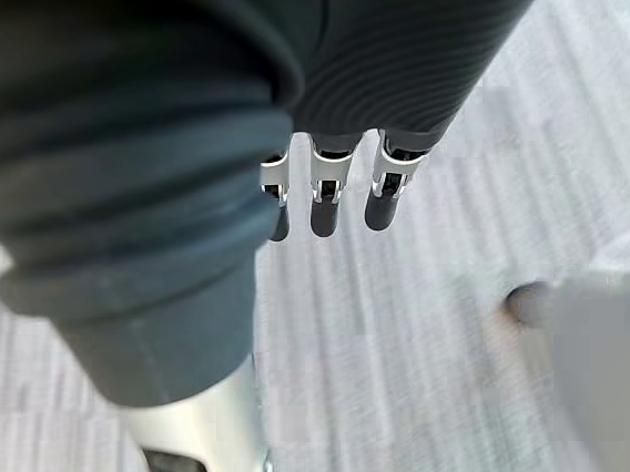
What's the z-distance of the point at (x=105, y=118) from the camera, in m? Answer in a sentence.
The camera is separated from the point at (x=105, y=118) by 0.038 metres.

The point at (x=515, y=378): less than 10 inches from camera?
No

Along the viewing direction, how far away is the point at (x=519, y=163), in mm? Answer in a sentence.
In camera coordinates, the point at (x=519, y=163) has a depth of 554 millimetres.

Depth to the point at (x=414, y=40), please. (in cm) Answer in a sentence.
The range from the camera to the point at (x=414, y=40) is 5.6 centimetres.

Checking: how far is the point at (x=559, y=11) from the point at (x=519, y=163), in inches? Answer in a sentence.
Taking depth into account, the point at (x=559, y=11) and the point at (x=519, y=163) are 11.2 inches apart.

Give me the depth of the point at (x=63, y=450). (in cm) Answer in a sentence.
Relative to the camera, the point at (x=63, y=450) sits at a depth of 62.9 centimetres.

